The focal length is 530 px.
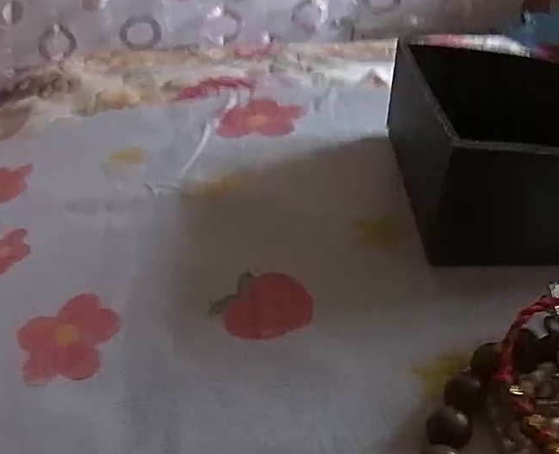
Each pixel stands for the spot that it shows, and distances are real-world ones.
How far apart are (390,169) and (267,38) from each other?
1899 millimetres

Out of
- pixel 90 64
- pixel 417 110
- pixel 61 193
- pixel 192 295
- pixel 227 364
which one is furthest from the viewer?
pixel 90 64

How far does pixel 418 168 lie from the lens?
223 millimetres

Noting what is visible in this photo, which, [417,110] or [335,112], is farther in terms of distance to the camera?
[335,112]

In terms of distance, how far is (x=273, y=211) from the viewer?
0.242 m

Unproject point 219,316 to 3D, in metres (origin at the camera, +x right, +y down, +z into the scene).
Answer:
(-0.022, 0.032, 0.190)

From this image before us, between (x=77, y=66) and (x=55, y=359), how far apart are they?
117.8cm

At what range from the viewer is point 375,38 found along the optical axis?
2076mm

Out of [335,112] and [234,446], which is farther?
[335,112]

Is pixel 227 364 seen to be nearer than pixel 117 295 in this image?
Yes

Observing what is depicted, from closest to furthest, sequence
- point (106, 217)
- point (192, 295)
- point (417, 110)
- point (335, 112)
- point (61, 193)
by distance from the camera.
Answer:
point (192, 295)
point (417, 110)
point (106, 217)
point (61, 193)
point (335, 112)

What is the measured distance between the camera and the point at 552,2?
1.820 meters

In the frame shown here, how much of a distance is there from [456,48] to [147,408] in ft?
0.769

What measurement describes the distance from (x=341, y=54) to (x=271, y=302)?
1.183m

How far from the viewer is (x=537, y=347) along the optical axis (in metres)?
0.140

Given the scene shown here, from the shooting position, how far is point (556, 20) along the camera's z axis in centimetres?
164.4

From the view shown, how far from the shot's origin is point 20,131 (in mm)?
943

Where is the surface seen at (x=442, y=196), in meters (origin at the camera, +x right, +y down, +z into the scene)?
(0.059, -0.012, 0.185)

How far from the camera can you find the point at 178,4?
6.144 ft

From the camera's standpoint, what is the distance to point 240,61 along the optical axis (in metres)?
1.262

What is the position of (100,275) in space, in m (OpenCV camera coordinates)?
(-0.077, 0.017, 0.214)

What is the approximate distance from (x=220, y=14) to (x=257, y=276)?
1939mm

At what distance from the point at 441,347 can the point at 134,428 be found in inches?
4.23
